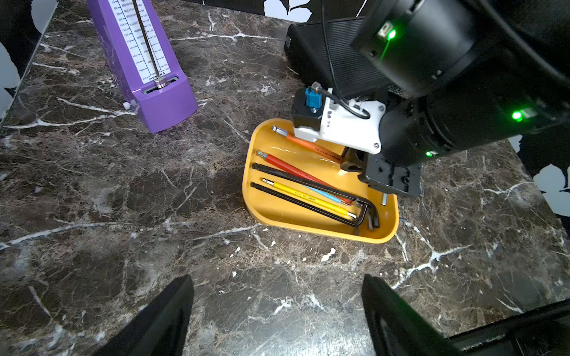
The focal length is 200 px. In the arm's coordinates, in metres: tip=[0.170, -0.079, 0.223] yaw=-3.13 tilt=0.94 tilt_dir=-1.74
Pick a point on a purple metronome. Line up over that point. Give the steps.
Purple metronome: at (151, 77)
Going straight down, the gripper lands at: (245, 278)
Offset right in the image ≈ -0.155 m
Offset up in the image ≈ 0.241 m
Image right, in the arm's axes = (cos(yaw), sin(yaw)) = (cos(-3.13), sin(-3.13)) = (-1.000, -0.012)
Image up, in the arm's axes = (-sin(yaw), cos(yaw)) = (0.012, -1.000)
Move = offset right × image right + offset up × image up = -0.155 × (-1.000, -0.012) + 0.241 × (0.012, -1.000) = (0.158, -0.239) m
New position = tip + move = (0.170, -0.079) + (0.158, -0.239) = (0.328, -0.318) m
Length of the move = √(0.158² + (-0.239)²) = 0.287 m
Lined up to begin with (within 0.02 m)? 0.287 ≥ 0.02, so no
